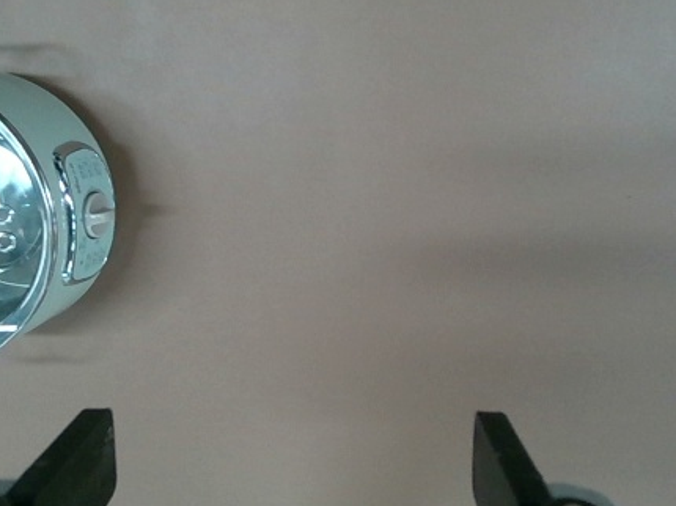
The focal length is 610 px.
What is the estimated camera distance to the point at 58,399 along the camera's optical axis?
2.137 ft

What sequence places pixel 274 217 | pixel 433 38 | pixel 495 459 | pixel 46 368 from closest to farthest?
pixel 495 459 → pixel 433 38 → pixel 274 217 → pixel 46 368

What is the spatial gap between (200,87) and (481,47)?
0.266 meters

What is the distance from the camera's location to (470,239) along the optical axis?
0.594 meters

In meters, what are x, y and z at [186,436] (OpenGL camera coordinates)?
(-0.161, -0.193, -0.655)

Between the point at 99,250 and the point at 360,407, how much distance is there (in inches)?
11.90

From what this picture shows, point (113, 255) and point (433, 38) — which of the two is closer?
point (433, 38)

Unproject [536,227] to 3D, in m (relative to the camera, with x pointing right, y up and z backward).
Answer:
(0.191, 0.026, -0.588)

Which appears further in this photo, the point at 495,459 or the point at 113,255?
the point at 113,255

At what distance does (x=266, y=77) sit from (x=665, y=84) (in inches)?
14.57

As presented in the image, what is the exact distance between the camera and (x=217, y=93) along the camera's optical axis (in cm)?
57.0

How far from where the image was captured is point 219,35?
0.557 metres

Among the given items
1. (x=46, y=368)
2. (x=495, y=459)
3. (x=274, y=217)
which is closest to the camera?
(x=495, y=459)

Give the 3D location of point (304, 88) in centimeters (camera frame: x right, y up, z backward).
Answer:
(-3.2, 15.5, -56.6)

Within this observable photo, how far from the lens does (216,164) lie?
1.923 feet

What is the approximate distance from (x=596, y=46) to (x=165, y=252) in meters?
0.455

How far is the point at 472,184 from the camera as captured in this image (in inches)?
22.87

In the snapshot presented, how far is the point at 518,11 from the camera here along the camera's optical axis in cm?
54.2

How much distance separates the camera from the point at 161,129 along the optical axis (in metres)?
0.580

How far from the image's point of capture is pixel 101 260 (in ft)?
1.817

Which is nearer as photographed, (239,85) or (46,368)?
(239,85)

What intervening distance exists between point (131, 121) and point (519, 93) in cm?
37.0

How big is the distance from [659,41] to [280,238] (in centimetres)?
39.7
